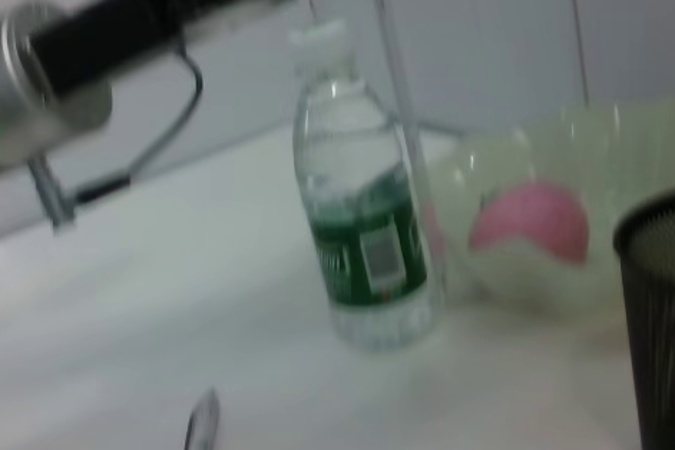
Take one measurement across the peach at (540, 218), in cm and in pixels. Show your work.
Real size ≈ 5.9 cm
Endpoints: (480, 210), (588, 226)
Apparent size = √((588 - 480)² + (226 - 210)²) = 109 px
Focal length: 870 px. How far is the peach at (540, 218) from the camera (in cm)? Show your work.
Distance = focal length · real size / apparent size = 870 · 5.9 / 109 = 47.1 cm
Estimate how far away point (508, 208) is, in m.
0.484
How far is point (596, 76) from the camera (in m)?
0.614
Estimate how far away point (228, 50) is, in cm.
93.0
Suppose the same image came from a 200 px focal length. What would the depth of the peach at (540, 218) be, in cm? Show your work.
Distance = focal length · real size / apparent size = 200 · 5.9 / 109 = 10.8 cm
